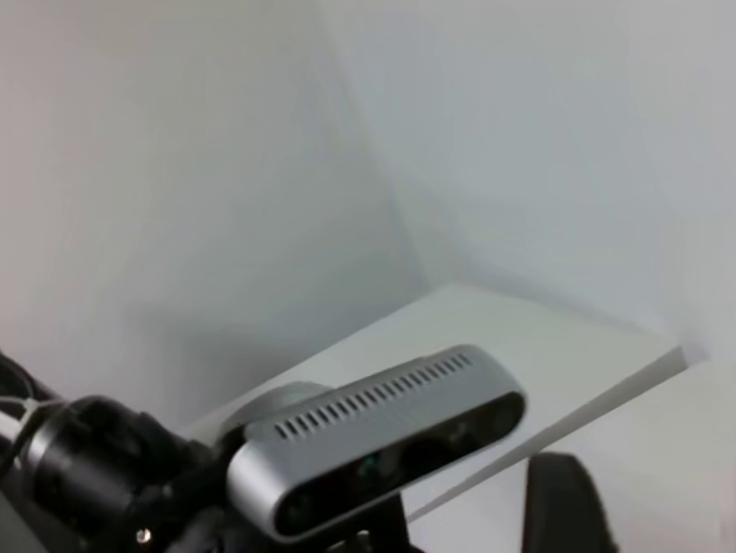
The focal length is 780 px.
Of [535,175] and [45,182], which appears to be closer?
[535,175]

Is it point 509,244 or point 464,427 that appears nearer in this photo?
point 464,427

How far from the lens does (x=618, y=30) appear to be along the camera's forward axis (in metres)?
0.76

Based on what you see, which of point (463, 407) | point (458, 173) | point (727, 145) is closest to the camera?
point (463, 407)

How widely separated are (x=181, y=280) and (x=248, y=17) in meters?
0.49

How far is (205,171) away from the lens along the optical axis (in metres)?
1.44

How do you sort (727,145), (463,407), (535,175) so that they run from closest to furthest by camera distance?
1. (463,407)
2. (727,145)
3. (535,175)

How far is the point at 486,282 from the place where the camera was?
134.4cm

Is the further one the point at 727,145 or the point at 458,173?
the point at 458,173

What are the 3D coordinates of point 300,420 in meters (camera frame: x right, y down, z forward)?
(-0.017, 0.036, 0.194)

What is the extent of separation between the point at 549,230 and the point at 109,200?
2.565 ft

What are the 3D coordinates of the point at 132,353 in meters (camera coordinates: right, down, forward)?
(-0.446, 0.146, 1.480)

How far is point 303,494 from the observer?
0.18 m

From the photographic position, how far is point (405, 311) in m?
1.36

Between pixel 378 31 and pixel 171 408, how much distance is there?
2.661 ft

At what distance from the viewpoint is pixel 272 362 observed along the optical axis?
1578mm

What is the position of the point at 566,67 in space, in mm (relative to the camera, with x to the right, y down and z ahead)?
(215, -226, 859)

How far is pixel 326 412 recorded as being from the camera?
0.20 meters

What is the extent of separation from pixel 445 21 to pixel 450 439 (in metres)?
0.94

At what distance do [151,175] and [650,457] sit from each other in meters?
0.99

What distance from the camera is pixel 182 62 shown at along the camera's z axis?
4.534 feet

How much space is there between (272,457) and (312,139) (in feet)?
4.42

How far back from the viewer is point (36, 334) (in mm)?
1414
